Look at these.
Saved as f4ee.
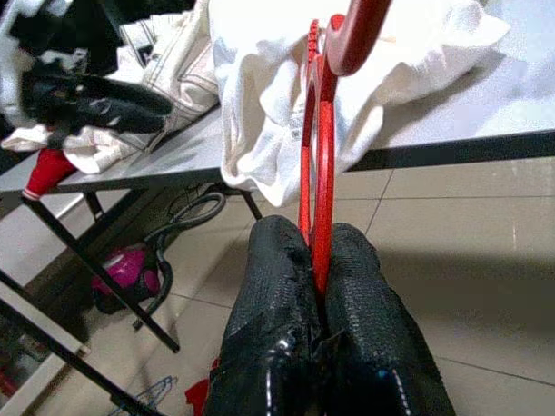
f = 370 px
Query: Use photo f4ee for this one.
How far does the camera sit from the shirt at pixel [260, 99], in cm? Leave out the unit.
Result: 26.8
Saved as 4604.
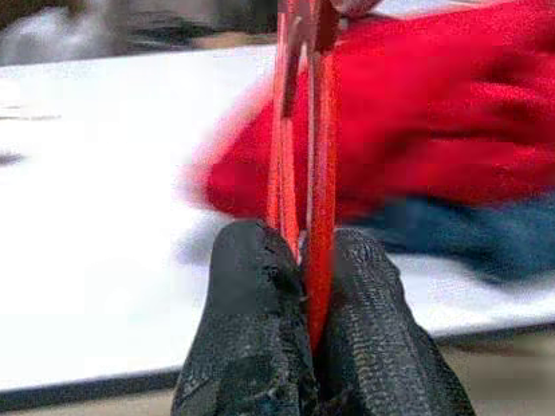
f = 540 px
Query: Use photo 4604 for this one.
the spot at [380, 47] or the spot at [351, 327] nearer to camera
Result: spot at [351, 327]
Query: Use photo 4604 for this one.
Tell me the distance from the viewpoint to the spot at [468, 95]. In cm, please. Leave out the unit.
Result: 33.2
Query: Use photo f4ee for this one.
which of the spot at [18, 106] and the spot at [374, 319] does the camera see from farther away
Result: spot at [18, 106]
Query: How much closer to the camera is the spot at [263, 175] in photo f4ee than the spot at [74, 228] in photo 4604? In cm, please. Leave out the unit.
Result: 10.9
